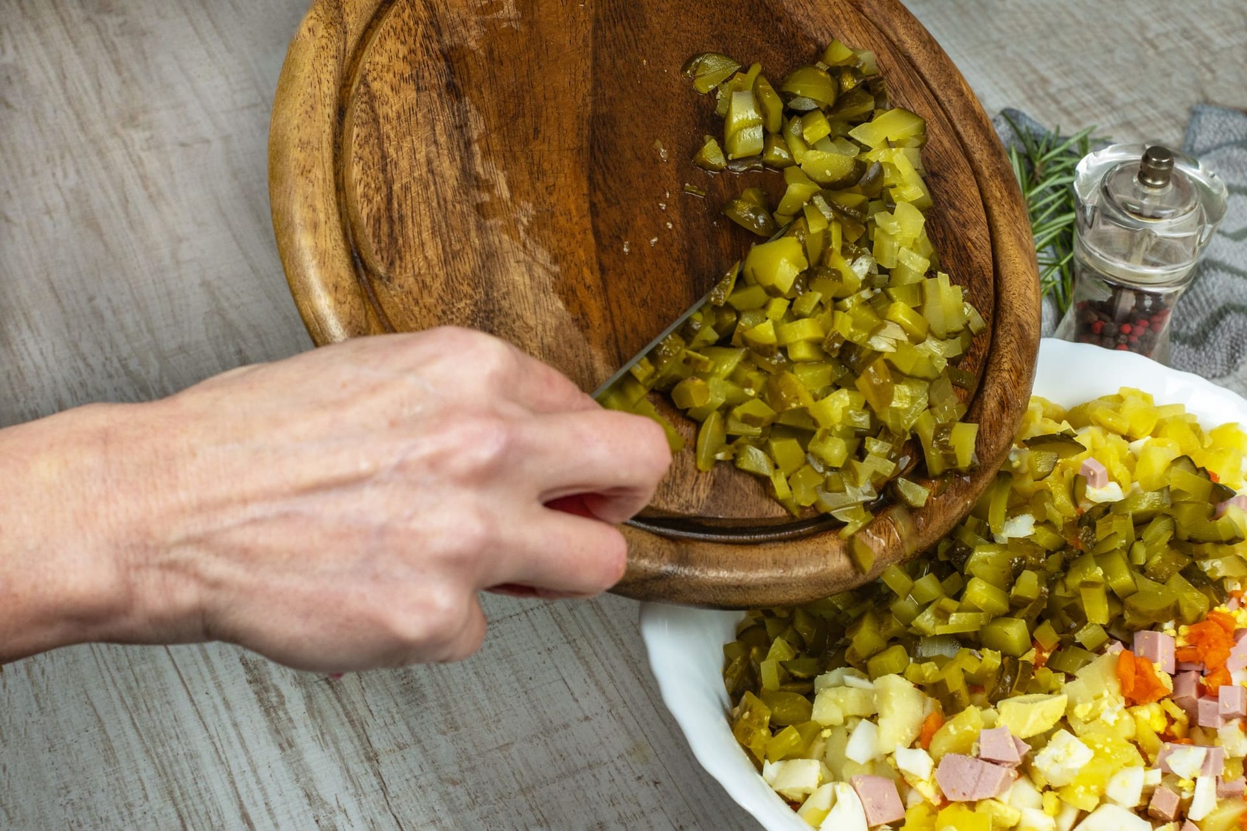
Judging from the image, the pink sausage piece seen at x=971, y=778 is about 24 mm long.
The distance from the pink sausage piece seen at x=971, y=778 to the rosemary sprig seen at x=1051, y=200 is 328 mm.
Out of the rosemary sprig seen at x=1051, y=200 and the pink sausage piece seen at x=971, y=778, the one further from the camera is the rosemary sprig.
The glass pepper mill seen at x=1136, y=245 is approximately 49 mm in width.
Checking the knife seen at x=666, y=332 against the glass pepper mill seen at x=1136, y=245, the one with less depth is the knife.
